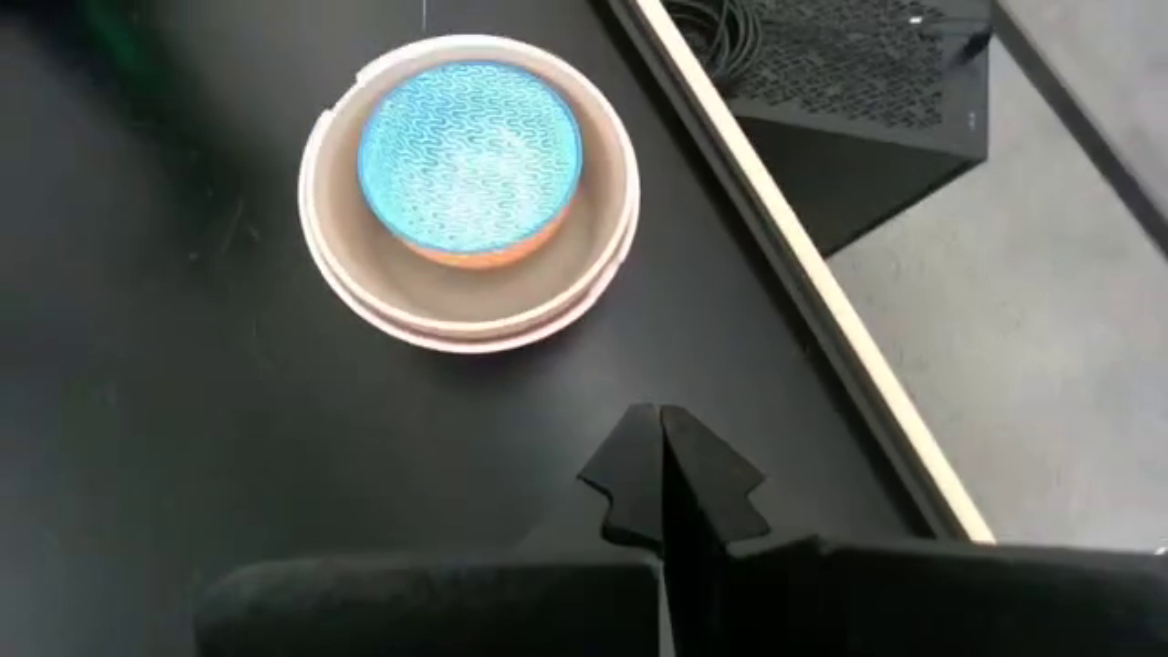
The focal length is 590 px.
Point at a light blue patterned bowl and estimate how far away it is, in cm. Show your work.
Pixel: (468, 154)
Edge pixels: (358, 165), (581, 165)
Span in pixels = 581 - 358 = 223 px
Physical span ≈ 11.8 cm
Distance from the camera = focal length * physical span / span in pixels = 590 * 11.8 / 223 = 31.2 cm
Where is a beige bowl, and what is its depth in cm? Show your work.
Pixel: (444, 302)
Edge pixels: (365, 307), (573, 69)
Span in pixels = sqrt((573 - 365)^2 + (307 - 69)^2) = 316 px
Physical span ≈ 17.4 cm
Distance from the camera = focal length * physical span / span in pixels = 590 * 17.4 / 316 = 32.5 cm
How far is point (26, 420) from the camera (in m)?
0.390
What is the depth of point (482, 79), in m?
0.331
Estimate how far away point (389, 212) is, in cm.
30.7
